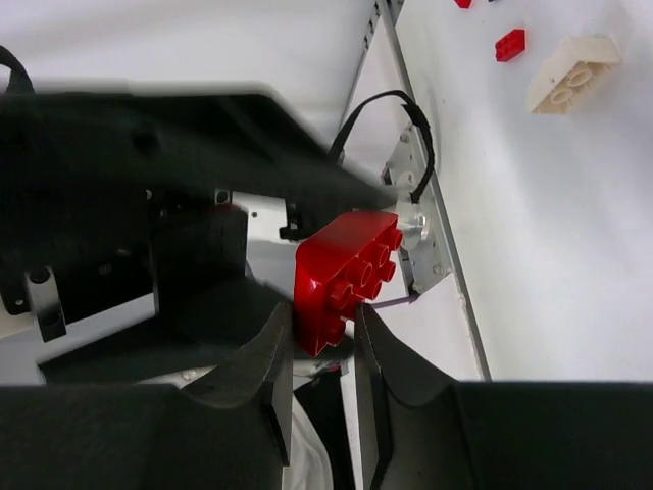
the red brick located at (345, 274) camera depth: 0.135 m
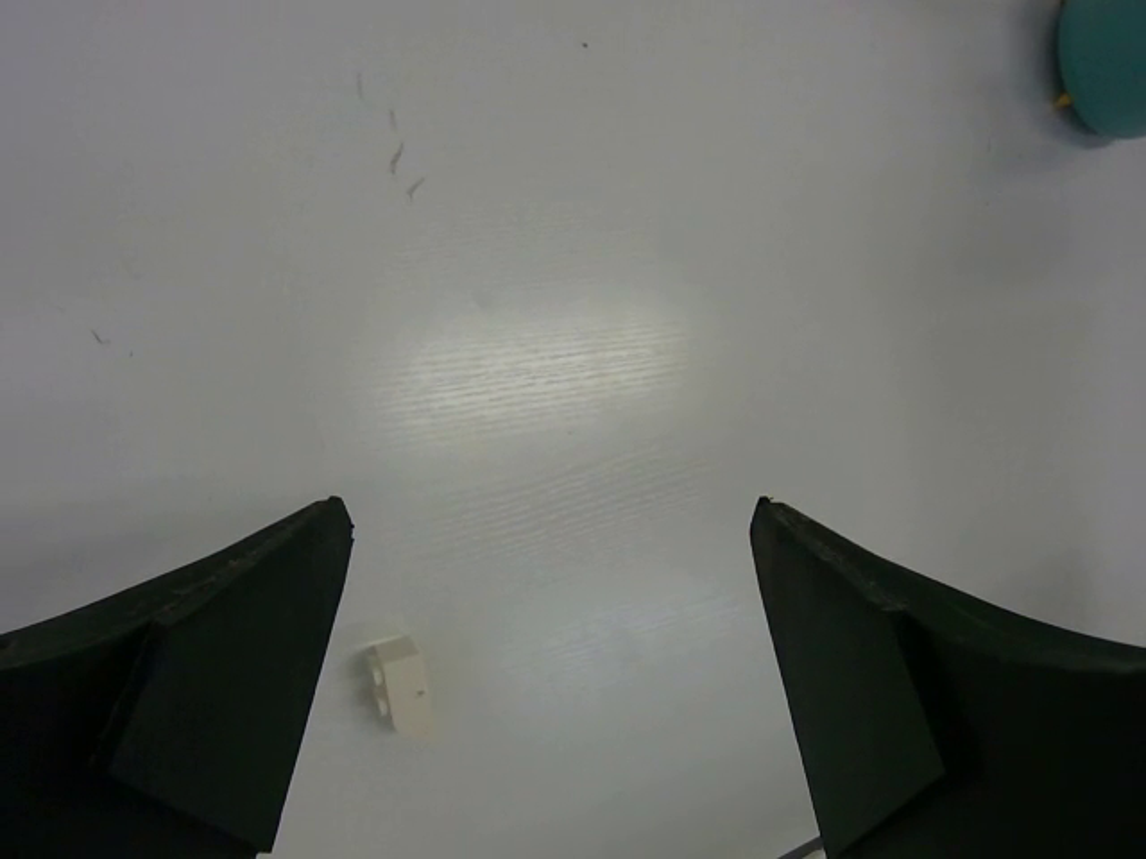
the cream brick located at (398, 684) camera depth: 0.346 m
